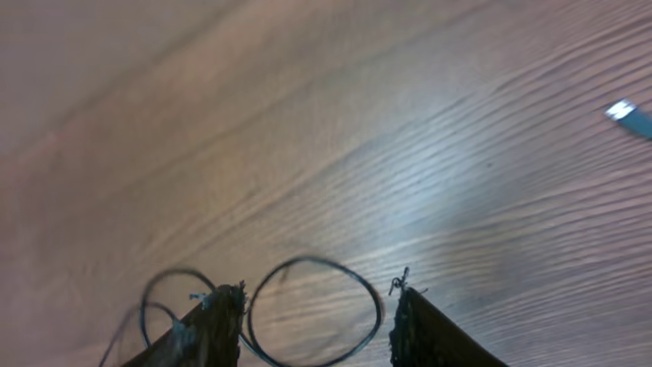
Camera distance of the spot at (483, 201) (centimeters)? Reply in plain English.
Roughly 33.0cm.

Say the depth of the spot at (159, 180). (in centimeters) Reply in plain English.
47.6cm, roughly.

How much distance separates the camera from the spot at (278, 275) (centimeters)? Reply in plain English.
About 40.0cm from the camera.

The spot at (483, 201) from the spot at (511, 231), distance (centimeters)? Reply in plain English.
Somewhere around 3.9cm.

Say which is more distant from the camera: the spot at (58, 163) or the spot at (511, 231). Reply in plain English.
the spot at (58, 163)

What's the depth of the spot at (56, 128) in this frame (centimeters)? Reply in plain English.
56.4cm or so.

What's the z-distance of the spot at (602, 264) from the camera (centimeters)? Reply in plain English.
Its depth is about 29.3cm.

